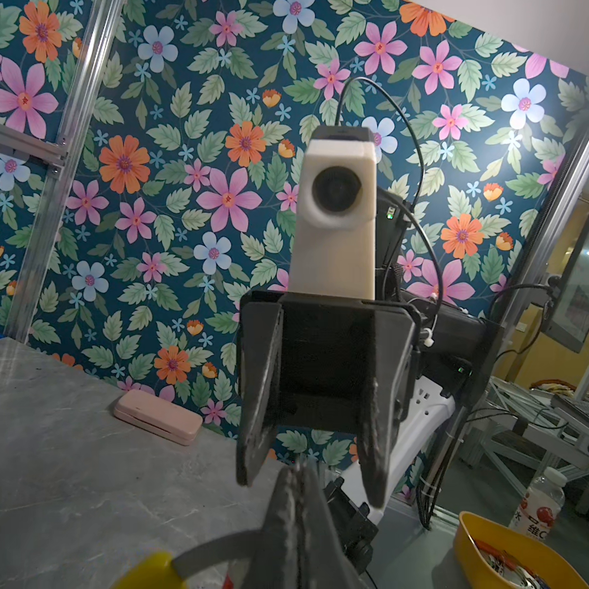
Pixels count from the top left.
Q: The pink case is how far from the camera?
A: 647 mm.
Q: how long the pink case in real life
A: 171 mm.
